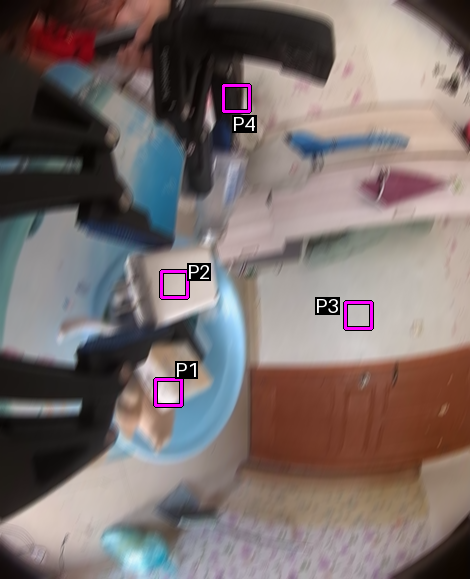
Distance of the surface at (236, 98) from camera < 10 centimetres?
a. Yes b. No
b
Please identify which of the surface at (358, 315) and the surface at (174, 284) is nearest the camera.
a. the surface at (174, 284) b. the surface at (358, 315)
a
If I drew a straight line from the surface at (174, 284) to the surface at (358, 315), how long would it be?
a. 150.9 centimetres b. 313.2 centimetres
a
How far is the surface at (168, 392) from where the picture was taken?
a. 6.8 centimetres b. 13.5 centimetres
b
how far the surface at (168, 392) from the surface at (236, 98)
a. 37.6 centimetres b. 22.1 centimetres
b
